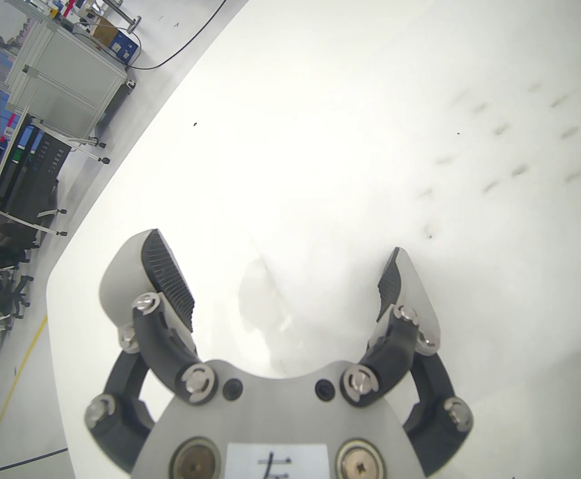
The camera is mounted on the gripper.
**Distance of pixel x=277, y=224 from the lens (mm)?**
About 164 mm.

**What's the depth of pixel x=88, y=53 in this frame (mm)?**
About 1832 mm.

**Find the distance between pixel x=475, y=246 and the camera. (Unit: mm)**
About 108 mm.

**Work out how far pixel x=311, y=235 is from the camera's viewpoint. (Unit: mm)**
About 151 mm.

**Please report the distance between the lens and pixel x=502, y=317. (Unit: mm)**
About 98 mm.

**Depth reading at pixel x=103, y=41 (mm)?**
About 2203 mm.

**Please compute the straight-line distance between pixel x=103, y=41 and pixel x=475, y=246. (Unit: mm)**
About 3754 mm.

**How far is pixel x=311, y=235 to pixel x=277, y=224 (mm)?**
About 28 mm.

